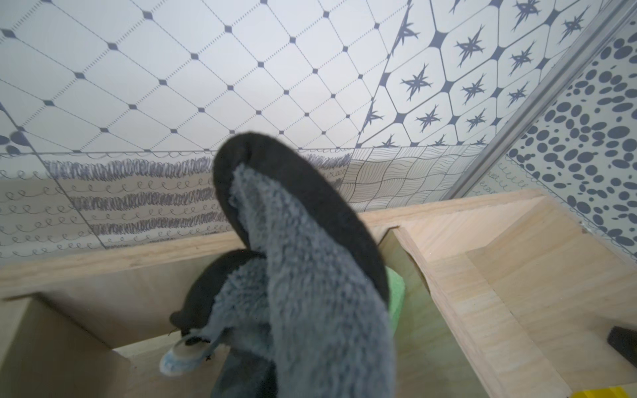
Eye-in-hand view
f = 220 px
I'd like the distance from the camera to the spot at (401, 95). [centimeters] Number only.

35.5

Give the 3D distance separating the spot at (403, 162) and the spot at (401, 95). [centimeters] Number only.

15.8

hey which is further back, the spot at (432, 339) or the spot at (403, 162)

spot at (403, 162)

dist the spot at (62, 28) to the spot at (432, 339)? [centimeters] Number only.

36.0

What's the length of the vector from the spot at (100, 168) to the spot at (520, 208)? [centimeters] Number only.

48.3

